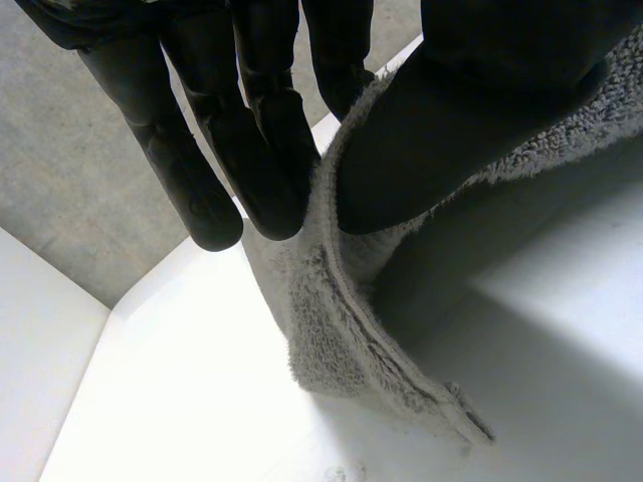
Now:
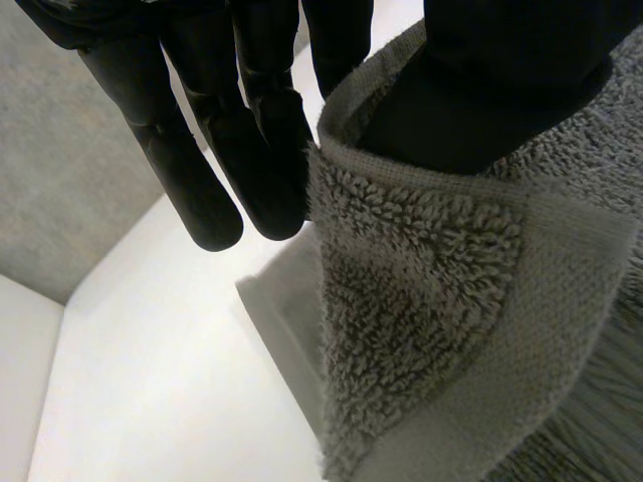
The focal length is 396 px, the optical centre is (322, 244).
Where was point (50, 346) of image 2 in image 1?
[92, 343]
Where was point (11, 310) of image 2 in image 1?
[64, 305]
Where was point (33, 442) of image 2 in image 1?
[60, 425]
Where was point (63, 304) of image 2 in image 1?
[110, 308]
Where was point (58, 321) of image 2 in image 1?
[103, 322]
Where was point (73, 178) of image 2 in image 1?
[136, 191]
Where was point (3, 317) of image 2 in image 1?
[56, 310]
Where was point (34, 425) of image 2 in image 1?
[64, 410]
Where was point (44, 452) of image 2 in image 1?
[68, 434]
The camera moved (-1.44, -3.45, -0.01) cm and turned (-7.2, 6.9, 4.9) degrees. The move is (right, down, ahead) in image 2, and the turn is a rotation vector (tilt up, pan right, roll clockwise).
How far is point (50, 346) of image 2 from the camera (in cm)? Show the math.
Match in image 1: (92, 343)
Lens distortion: small
Without the rotation = (92, 343) rotated by (7.2, -6.9, -4.9) degrees = (39, 319)
Shift in y = 319 − 346 = -27 px
Pixels from centre = 319 − 244 = 75 px
Depth = (focal length × move down − pixels from centre × move ahead) / shift = (396 × (-3.45) − 75 × (-0.01)) / (-27) = (-1366.2 − (-0.75)) / (-27) = -1365.45 / (-27) = 50.6 cm
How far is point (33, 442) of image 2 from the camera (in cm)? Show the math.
Match in image 1: (60, 425)
Lens distortion: small
Without the rotation = (60, 425) rotated by (7.2, -6.9, -4.9) degrees = (18, 405)
Shift in y = 405 − 442 = -37 px
Pixels from centre = 405 − 244 = 161 px
Depth = (focal length × move down − pixels from centre × move ahead) / shift = (396 × (-3.45) − 161 × (-0.01)) / (-37) = (-1366.2 − (-1.61)) / (-37) = -1364.59 / (-37) = 36.9 cm
